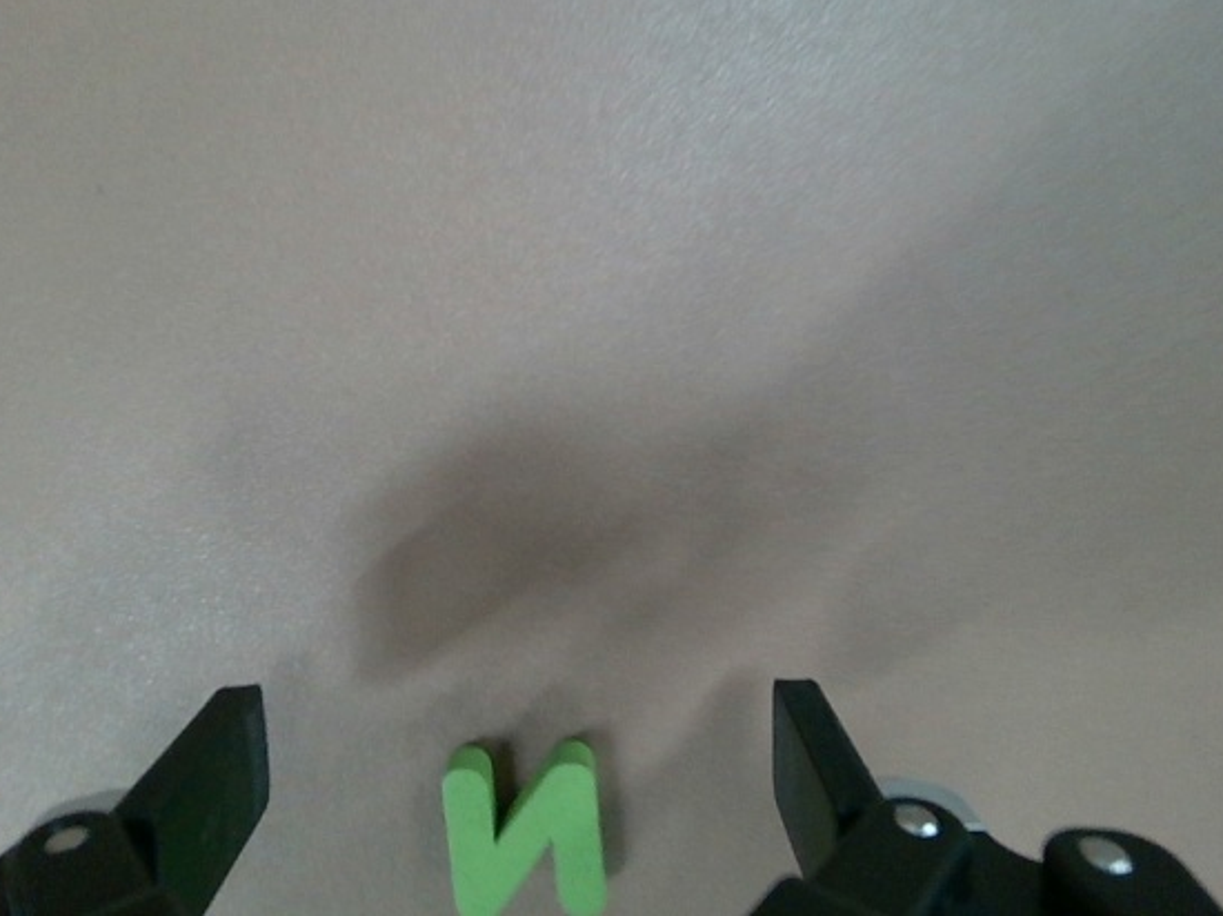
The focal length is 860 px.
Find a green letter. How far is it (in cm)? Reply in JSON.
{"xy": [554, 814], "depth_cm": 16.2}
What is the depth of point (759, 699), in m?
0.17
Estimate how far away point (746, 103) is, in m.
0.16
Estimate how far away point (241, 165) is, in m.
0.16
